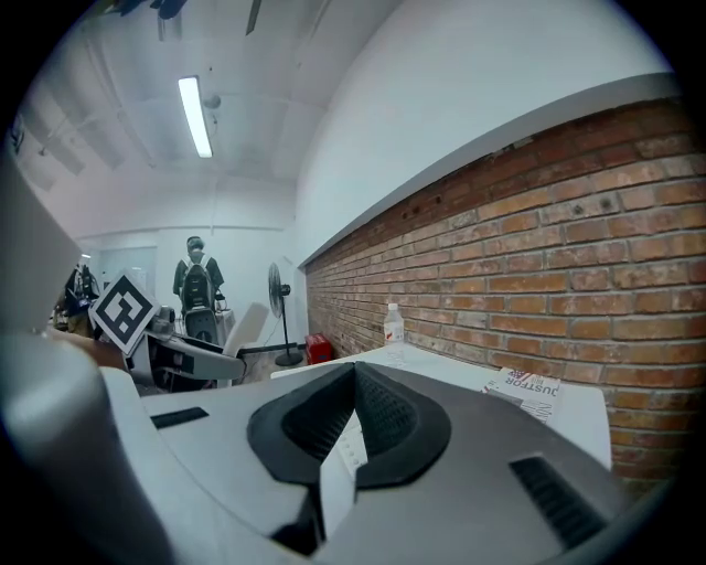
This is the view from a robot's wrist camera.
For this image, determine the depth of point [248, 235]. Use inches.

99.5 inches

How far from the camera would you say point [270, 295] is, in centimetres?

220.6 centimetres

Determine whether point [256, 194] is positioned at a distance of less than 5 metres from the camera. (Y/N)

Y

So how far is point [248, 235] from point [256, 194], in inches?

31.2 inches

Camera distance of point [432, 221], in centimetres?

62.7 centimetres

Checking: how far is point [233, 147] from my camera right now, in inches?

73.5 inches

